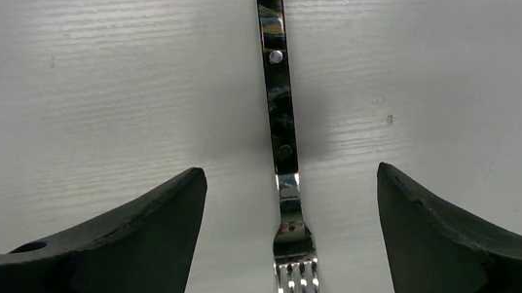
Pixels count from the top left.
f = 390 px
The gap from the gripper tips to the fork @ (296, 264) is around 0.09 metres.
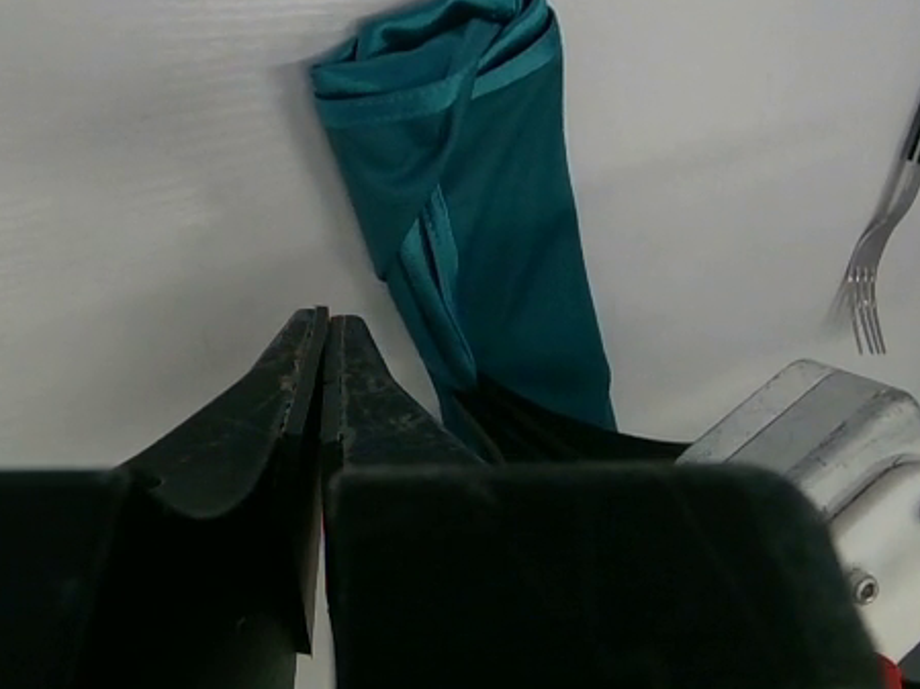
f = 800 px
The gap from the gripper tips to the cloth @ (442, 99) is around 0.11 metres.
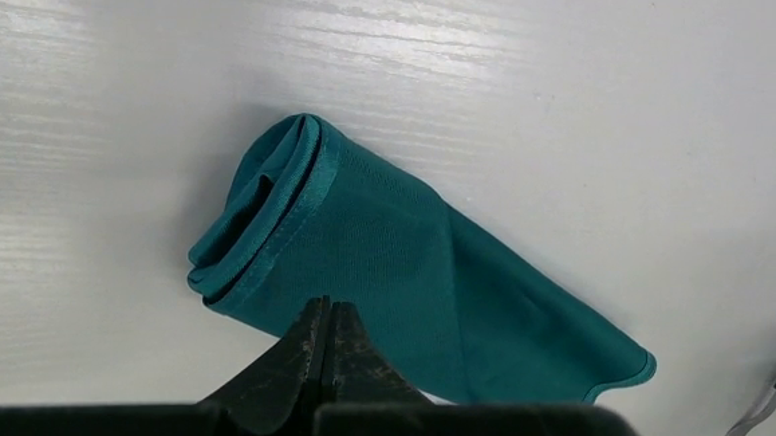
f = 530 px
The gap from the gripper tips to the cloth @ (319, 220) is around 0.05 metres.
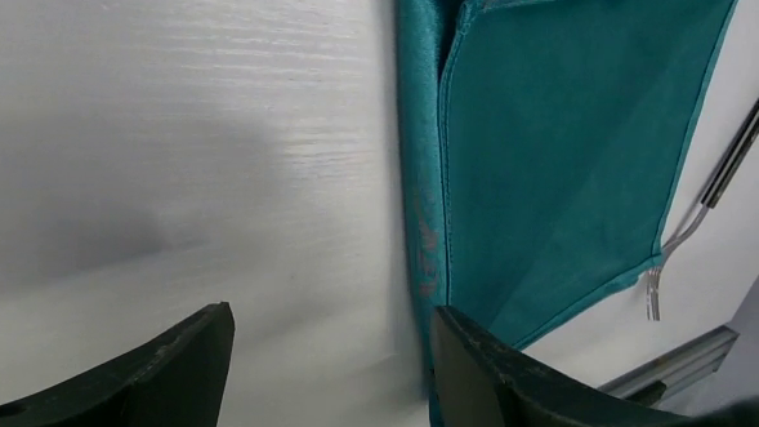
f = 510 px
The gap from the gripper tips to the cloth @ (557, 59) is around 0.16 metres.
